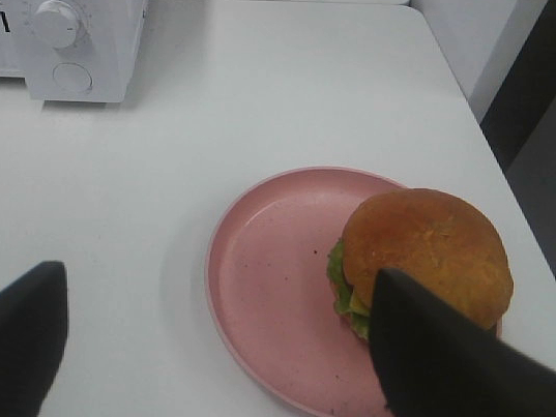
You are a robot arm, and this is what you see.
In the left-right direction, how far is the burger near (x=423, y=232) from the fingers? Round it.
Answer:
12 centimetres right.
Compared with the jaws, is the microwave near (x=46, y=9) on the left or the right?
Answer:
Left.
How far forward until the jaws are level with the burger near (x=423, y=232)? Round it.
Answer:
About 18 centimetres.
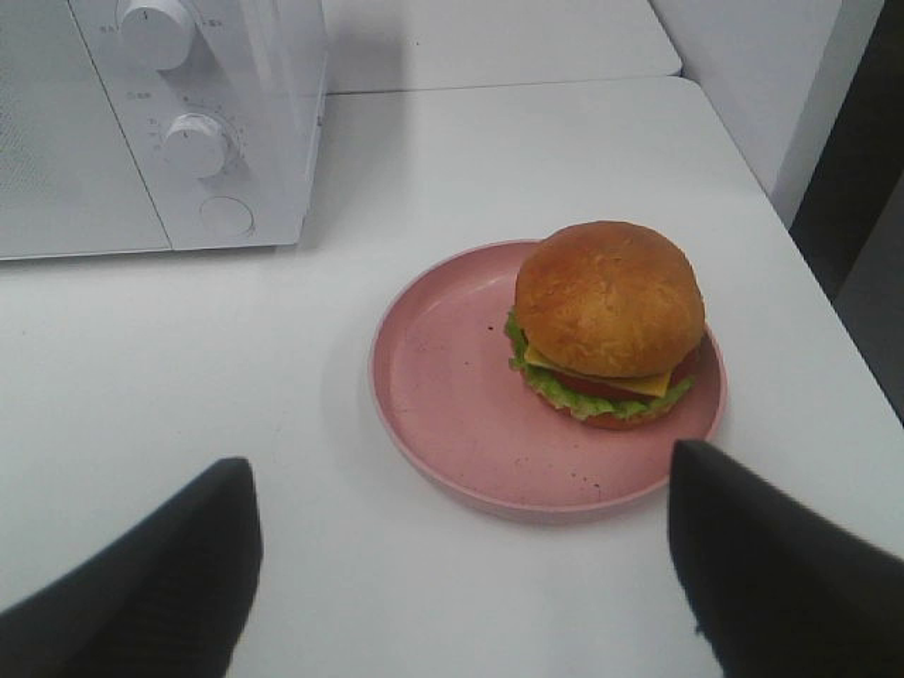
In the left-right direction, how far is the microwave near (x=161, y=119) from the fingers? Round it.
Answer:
17 centimetres left.
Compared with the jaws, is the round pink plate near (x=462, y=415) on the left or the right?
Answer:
Right.
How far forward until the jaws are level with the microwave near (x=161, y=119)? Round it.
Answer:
About 34 centimetres.
